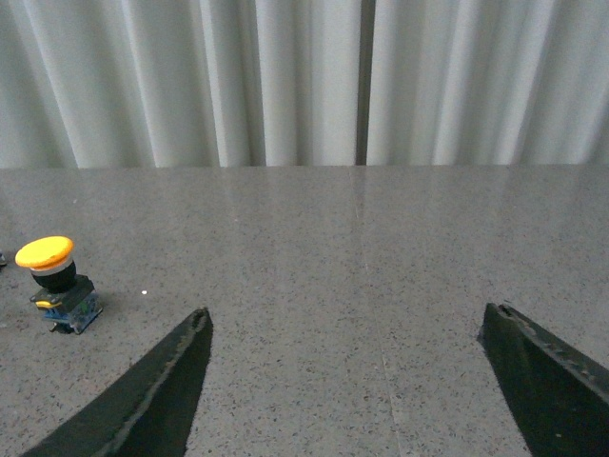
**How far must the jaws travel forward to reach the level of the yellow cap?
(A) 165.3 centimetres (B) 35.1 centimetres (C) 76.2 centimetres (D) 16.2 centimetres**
(D) 16.2 centimetres

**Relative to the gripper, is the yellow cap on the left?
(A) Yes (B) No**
(A) Yes

